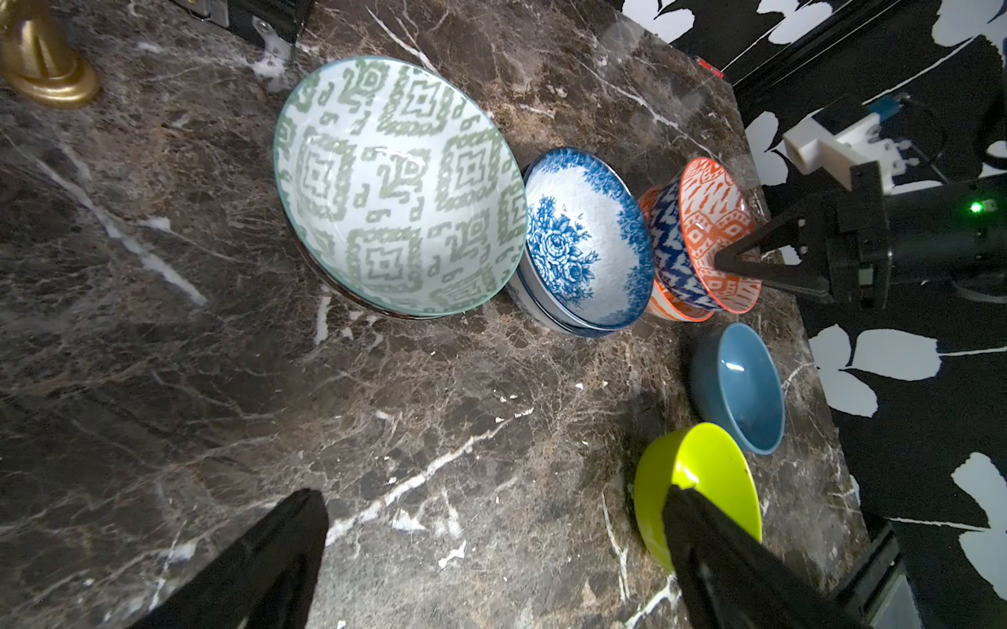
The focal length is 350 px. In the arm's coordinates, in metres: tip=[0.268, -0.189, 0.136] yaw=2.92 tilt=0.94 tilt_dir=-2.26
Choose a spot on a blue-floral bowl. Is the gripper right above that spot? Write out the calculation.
Blue-floral bowl: pixel (588, 239)
Going straight down, the gripper lands at: (377, 470)
Offset right in the picture ~ 0.136 m
Offset up in the picture ~ 0.153 m
Picture right, in the arm's axes = (cos(yaw), sin(yaw)) = (cos(2.92), sin(2.92)) = (-0.976, 0.220)
Picture up, in the arm's axes = (-sin(yaw), cos(yaw)) = (-0.220, -0.976)
Move = offset right * picture right + offset up * picture up = 0.136 * (-0.976, 0.220) + 0.153 * (-0.220, -0.976) = (-0.166, -0.119) m
Target = tip + move = (0.268, -0.189) + (-0.166, -0.119) = (0.102, -0.308) m
Distance to move = sqrt((-0.166)**2 + (-0.119)**2) = 0.204 m
Lined up (within 0.02 m)? 0.204 >= 0.02, so no
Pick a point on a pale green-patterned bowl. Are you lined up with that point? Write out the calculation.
Pale green-patterned bowl: pixel (397, 185)
Going straight down, the gripper lands at: (377, 470)
Offset right in the picture ~ -0.013 m, ignoring height (the point only appears right of the landing spot because of the viewpoint)
Offset up in the picture ~ 0.144 m
Picture right, in the arm's axes = (cos(yaw), sin(yaw)) = (cos(2.92), sin(2.92)) = (-0.976, 0.220)
Picture up, in the arm's axes = (-sin(yaw), cos(yaw)) = (-0.220, -0.976)
Move = offset right * picture right + offset up * picture up = -0.013 * (-0.976, 0.220) + 0.144 * (-0.220, -0.976) = (-0.019, -0.143) m
Target = tip + move = (0.268, -0.189) + (-0.019, -0.143) = (0.249, -0.332) m
Distance to move = sqrt((-0.019)**2 + (-0.143)**2) = 0.144 m
Lined up (within 0.02 m)? 0.144 >= 0.02, so no
